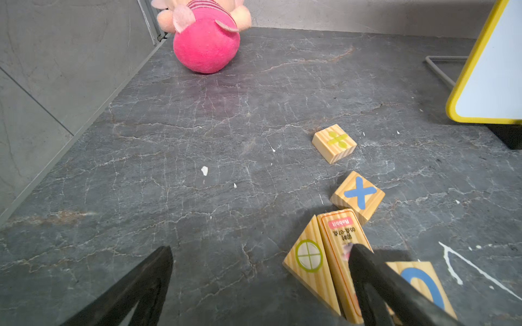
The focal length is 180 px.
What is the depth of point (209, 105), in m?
0.233
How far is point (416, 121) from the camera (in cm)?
21.5
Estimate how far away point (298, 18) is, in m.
0.385
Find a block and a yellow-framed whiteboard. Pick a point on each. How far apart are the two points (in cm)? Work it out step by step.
Block: at (332, 141), depth ~ 17.8 cm
Yellow-framed whiteboard: at (477, 99), depth ~ 18.0 cm
Offset in the image plane ~ 14.9 cm
Depth offset = 18.0 - 17.8 = 0.2 cm
Straight-line distance = sqrt(offset in the image plane**2 + depth offset**2) = sqrt(14.9**2 + 0.2**2) = 14.9 cm
